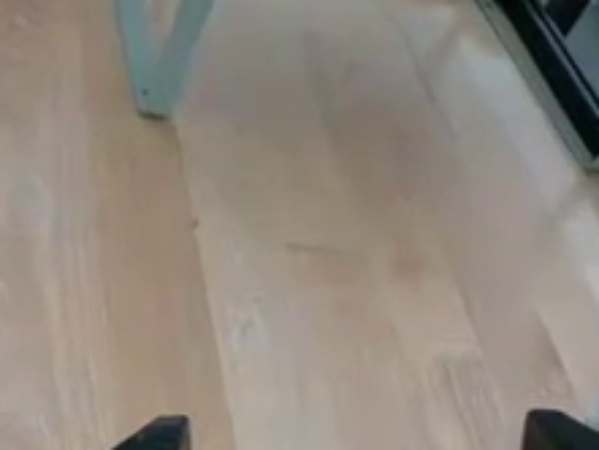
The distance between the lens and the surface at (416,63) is 613 mm.
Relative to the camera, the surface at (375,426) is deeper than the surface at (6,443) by 69 mm.
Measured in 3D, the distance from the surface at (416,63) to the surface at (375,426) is 313 mm.
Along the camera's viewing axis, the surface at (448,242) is 484 mm out.
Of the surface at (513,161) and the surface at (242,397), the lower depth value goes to the surface at (242,397).
